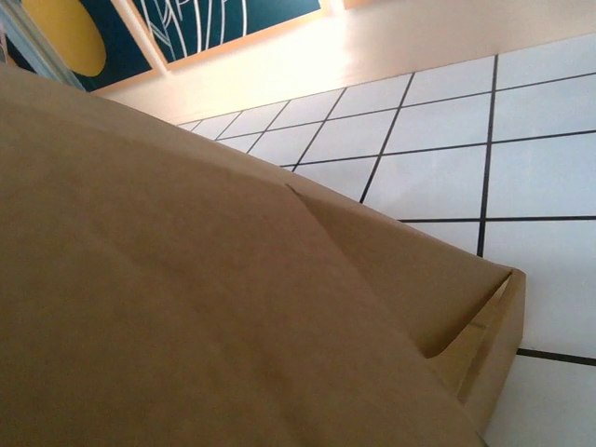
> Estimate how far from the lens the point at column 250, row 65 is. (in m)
0.587m
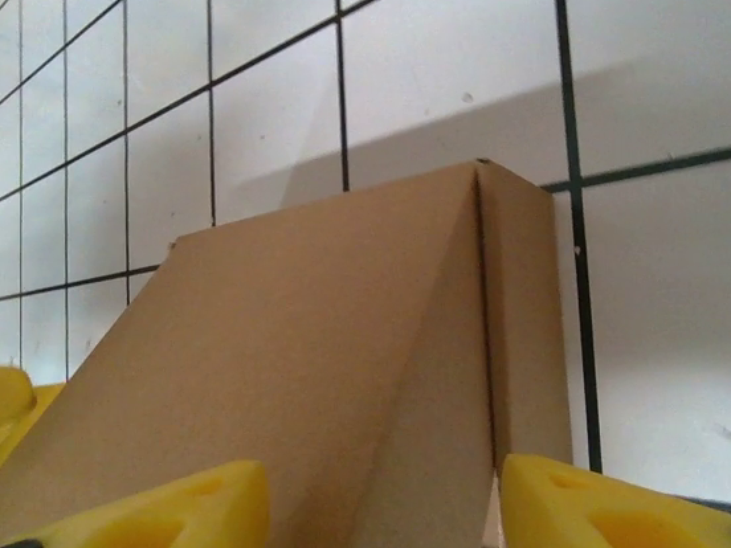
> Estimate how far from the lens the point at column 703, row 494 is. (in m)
0.146m
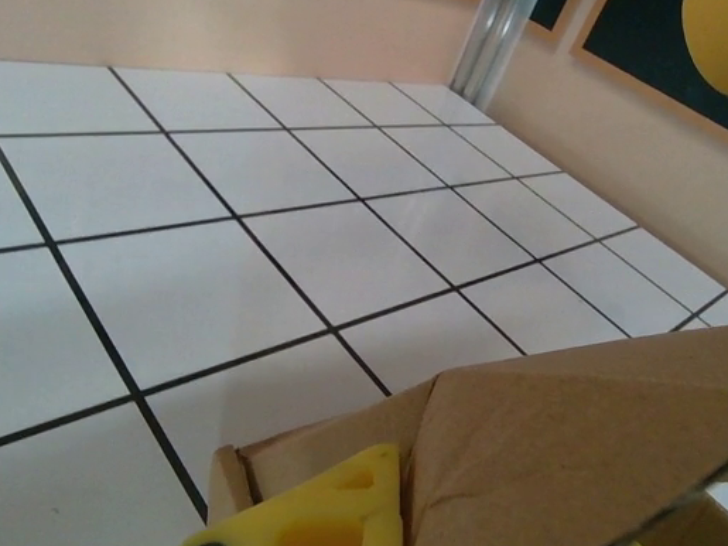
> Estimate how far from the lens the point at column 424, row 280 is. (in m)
0.344m
